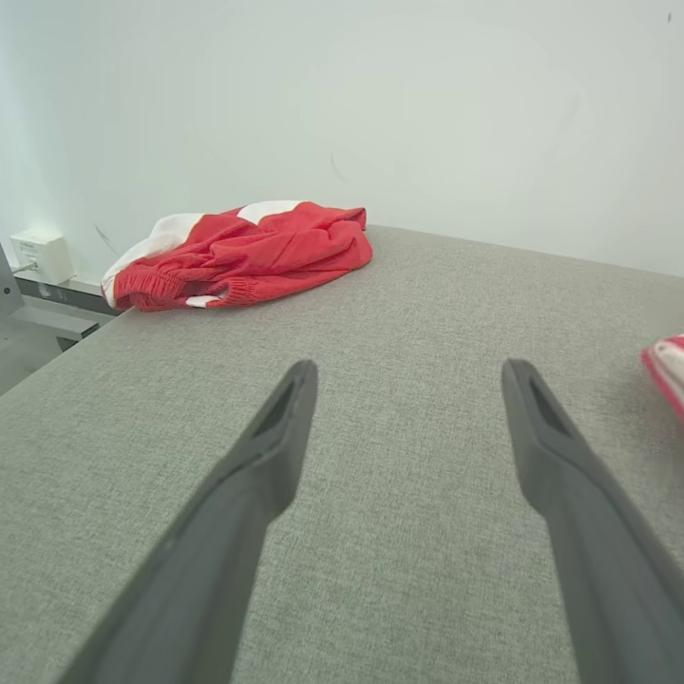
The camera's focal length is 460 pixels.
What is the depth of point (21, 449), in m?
0.23
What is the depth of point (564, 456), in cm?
7.7
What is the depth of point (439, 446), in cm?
24.1
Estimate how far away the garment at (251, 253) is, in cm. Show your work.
Actual size ≈ 20.5 cm
Opposite edges: (106, 274), (366, 238)
Apparent size = sqrt((366 - 106)^2 + (274 - 238)^2) = 262 px
Distance = focal length * actual size / apparent size = 460 * 20.5 / 262 = 36.0 cm
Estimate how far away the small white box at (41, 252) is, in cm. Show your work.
Actual size ≈ 10.1 cm
Opposite edges: (35, 229), (50, 283)
Apparent size = sqrt((50 - 35)^2 + (283 - 229)^2) = 56 px
Distance = focal length * actual size / apparent size = 460 * 10.1 / 56 = 83.0 cm
